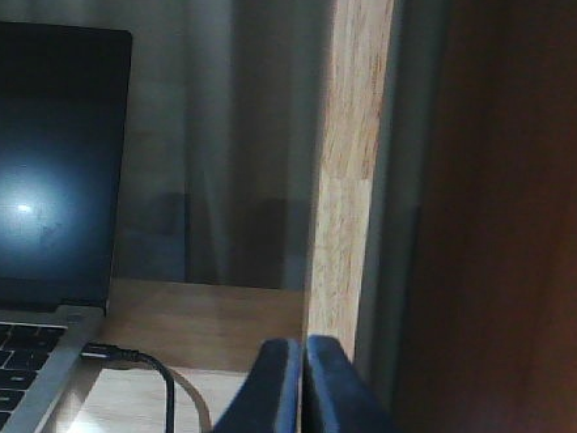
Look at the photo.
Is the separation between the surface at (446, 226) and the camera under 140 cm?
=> Yes
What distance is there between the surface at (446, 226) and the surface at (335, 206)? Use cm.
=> They're about 45.3 cm apart.
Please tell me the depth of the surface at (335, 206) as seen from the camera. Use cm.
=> 22.3 cm.
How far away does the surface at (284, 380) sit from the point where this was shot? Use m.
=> It's roughly 0.098 m from the lens.
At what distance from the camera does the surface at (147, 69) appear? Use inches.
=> Depth: 23.0 in.
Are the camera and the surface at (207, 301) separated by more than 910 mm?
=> No
